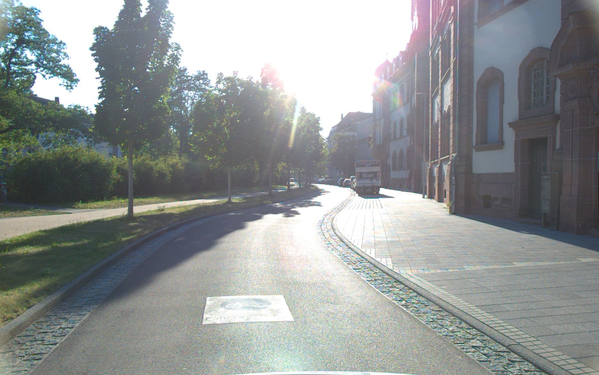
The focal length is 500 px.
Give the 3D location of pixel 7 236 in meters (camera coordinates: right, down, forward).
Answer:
(-6.81, 1.13, 11.55)

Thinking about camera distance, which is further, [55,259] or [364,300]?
[55,259]

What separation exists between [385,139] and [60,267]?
2825 inches

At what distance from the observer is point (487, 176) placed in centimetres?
1803

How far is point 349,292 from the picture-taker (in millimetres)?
6768

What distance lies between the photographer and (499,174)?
56.7 feet

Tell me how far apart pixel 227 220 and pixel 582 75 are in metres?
11.3

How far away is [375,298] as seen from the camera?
652 cm

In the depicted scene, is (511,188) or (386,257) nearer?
(386,257)

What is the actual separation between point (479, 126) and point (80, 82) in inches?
1954

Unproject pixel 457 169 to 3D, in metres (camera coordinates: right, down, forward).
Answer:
(5.93, -0.55, 19.55)

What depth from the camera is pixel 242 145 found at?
28.3 metres

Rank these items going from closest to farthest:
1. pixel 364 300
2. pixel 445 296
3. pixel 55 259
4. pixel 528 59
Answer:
pixel 364 300 < pixel 445 296 < pixel 55 259 < pixel 528 59

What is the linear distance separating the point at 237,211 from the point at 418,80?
34.0 metres

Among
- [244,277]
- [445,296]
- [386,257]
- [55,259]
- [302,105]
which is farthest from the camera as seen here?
[302,105]

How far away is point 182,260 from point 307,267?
2461mm

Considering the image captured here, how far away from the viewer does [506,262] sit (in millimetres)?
8863

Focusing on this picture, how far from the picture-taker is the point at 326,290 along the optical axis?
695 cm

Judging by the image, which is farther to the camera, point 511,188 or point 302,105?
point 302,105

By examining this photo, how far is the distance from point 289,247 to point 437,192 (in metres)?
21.4

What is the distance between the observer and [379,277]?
7947mm

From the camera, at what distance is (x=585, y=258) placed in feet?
29.2

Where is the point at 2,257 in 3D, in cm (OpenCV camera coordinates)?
(-513, 119, 854)
